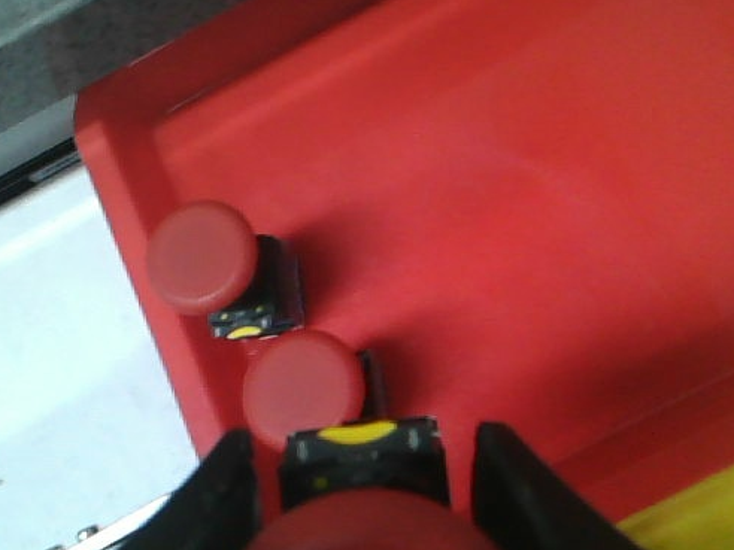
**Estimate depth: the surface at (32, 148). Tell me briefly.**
In camera coordinates, the surface at (32, 148) has a depth of 334 mm.

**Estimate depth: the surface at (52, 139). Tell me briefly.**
In camera coordinates, the surface at (52, 139) has a depth of 336 mm.

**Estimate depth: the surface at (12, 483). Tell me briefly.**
In camera coordinates, the surface at (12, 483) has a depth of 313 mm.

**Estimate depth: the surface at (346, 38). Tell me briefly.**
In camera coordinates, the surface at (346, 38) has a depth of 333 mm.

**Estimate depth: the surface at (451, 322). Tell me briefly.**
In camera coordinates, the surface at (451, 322) has a depth of 292 mm.

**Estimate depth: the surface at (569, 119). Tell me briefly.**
In camera coordinates, the surface at (569, 119) has a depth of 304 mm.

